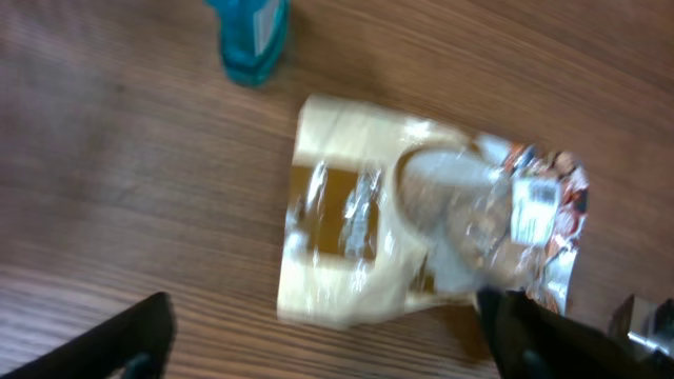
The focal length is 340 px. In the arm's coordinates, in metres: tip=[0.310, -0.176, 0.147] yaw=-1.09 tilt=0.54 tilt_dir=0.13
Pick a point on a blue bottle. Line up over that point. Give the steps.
Blue bottle: at (254, 19)
Spot straight below the gripper: (293, 247)
Error right in the picture ≈ -0.027 m
Error up in the picture ≈ 0.119 m
Picture right, in the arm's axes = (cos(yaw), sin(yaw)) = (cos(-1.09), sin(-1.09)) = (0.462, -0.887)
Picture up, in the arm's axes = (-sin(yaw), cos(yaw)) = (0.887, 0.462)
Move = error right * picture right + error up * picture up = -0.027 * (0.462, -0.887) + 0.119 * (0.887, 0.462) = (0.093, 0.079) m
Goal = tip + move = (0.310, -0.176) + (0.093, 0.079) = (0.403, -0.097) m
Length of the move = sqrt(0.093^2 + 0.079^2) = 0.122 m
Lined up before the move (within 0.02 m)? 0.122 >= 0.02, so no
